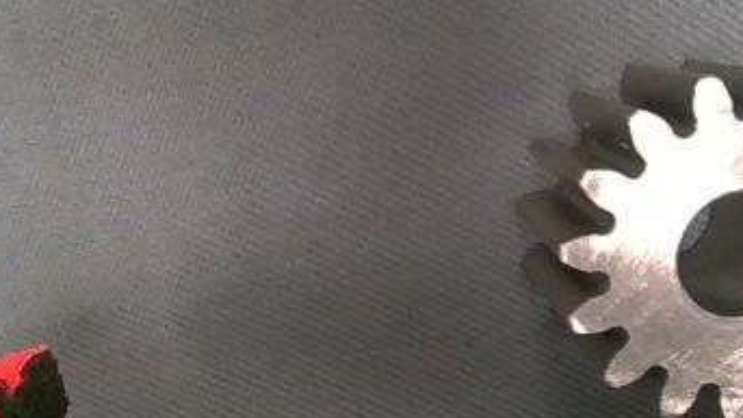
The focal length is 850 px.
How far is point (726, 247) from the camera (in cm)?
11.6
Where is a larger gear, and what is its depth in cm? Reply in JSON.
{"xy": [713, 228], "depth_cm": 12.1}
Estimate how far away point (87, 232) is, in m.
0.12
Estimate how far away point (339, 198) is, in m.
0.12
